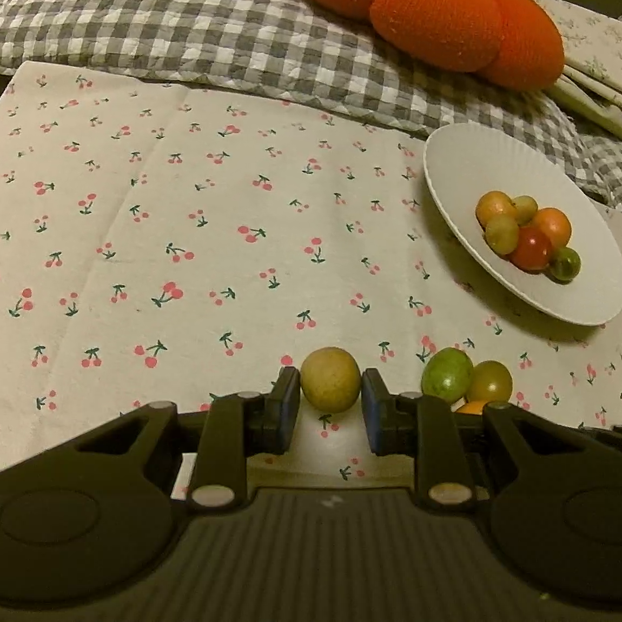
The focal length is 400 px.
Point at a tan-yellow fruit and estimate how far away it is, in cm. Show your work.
Position in the image: (329, 371)
Edge pixels: (330, 347), (330, 412)
Size in pixels = 412 - 347 = 65 px
Actual size ≈ 2.5 cm
Distance = focal length × actual size / size in pixels = 400 × 2.5 / 65 = 15.4 cm
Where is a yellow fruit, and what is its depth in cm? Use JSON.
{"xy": [494, 203], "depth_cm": 29.2}
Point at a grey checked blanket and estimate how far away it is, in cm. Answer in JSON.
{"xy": [214, 15], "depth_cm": 30.2}
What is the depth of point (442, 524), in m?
0.053
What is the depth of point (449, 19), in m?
0.291
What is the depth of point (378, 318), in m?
0.234
